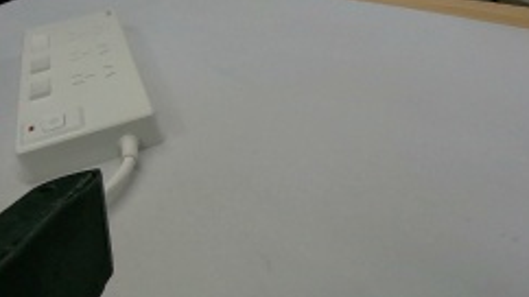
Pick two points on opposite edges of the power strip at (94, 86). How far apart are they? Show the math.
Actual span ≈ 8.4 cm
Edges: (17, 109), (139, 74)
Span in the image = √((139 - 17)² + (109 - 74)²) = 127 px
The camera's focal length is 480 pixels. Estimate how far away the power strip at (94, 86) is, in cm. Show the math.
Distance = focal length · actual span / span in the image = 480 · 8.4 / 127 = 31.7 cm
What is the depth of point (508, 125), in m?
0.29
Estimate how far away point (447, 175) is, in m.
0.26
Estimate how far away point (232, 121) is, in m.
0.33
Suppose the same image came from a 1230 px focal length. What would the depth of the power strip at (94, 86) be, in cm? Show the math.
Distance = focal length · actual span / span in the image = 1230 · 8.4 / 127 = 81.4 cm
